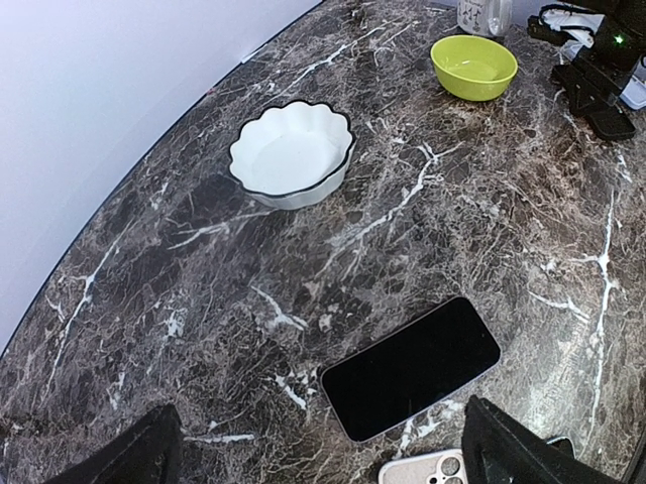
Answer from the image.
> Would pulling the marble toward the phone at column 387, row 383 mean dragging it to the right in the image?
yes
> If a cursor that belongs on the marble sat on the phone instead, which way would it be off, left or right?
right
> If you cropped rows off the top of the photo one at a time, which of the marble or the phone would disappear first?
the marble
